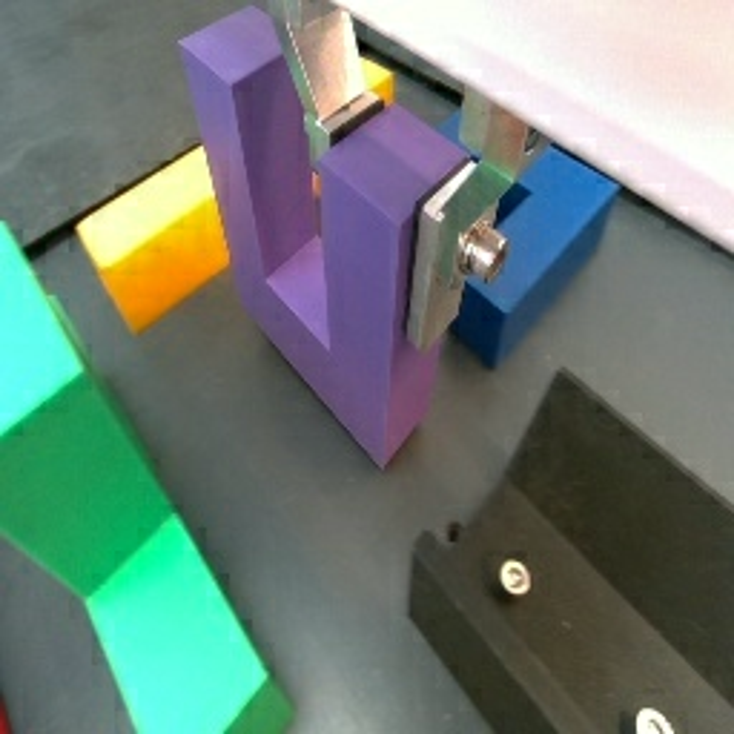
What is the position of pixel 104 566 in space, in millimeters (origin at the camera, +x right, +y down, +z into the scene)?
(-74, 43, 130)

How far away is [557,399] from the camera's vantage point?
17.0cm

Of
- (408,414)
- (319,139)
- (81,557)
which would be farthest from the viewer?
(408,414)

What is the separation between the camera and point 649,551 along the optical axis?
0.153 metres

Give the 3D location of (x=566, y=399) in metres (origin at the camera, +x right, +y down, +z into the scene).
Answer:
(0.078, 0.008, 0.168)

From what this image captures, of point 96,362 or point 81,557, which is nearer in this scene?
point 81,557

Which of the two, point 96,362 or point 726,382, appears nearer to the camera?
point 726,382

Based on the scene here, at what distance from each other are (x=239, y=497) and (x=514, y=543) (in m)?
0.114

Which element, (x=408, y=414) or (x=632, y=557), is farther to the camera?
(x=408, y=414)

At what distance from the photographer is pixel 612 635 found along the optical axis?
153 millimetres

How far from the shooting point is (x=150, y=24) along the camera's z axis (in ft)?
0.998

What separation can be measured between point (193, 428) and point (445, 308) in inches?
5.05

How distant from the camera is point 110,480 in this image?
118 mm

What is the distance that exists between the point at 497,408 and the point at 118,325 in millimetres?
204

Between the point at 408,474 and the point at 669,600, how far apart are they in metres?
0.098

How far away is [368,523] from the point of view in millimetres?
184

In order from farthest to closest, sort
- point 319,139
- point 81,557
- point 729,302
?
point 729,302 > point 319,139 > point 81,557

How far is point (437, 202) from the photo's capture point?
0.127m

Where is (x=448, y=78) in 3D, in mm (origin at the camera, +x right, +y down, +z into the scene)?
(67, -163, 333)

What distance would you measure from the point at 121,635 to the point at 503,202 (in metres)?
0.234

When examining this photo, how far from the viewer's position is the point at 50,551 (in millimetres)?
114

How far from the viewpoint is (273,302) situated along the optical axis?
0.220 m

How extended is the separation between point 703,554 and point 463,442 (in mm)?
88
